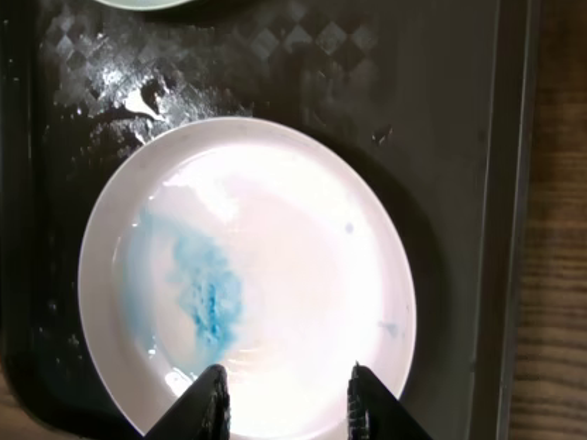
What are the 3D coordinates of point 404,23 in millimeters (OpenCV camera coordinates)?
(51, -91, 210)

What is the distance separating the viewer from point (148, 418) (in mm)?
256

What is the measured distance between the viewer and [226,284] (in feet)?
0.807

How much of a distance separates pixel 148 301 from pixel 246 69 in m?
0.140

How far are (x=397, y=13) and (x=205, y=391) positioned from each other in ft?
0.632

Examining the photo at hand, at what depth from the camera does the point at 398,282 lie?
0.693 ft

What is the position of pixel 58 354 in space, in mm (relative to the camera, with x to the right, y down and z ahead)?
(-152, 87, 293)

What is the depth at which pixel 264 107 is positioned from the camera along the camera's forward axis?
23.6cm

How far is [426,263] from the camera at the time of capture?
0.701ft

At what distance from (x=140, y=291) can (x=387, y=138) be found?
0.162 metres

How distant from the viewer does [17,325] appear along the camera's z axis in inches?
11.62

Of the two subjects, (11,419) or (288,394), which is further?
(11,419)

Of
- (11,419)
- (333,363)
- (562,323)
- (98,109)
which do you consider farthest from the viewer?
(11,419)

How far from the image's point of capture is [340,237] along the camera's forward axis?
8.77 inches

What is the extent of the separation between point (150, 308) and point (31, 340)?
0.102m

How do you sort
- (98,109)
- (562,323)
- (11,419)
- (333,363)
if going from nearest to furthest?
1. (562,323)
2. (333,363)
3. (98,109)
4. (11,419)

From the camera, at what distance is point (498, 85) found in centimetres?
19.8

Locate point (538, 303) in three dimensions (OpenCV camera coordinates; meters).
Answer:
(0.107, 0.037, 0.200)

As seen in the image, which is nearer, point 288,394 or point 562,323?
point 562,323

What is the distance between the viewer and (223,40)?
242 mm

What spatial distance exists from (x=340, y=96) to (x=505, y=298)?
0.393 ft

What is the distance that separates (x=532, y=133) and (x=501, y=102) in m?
0.019

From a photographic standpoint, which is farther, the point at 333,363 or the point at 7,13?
the point at 7,13
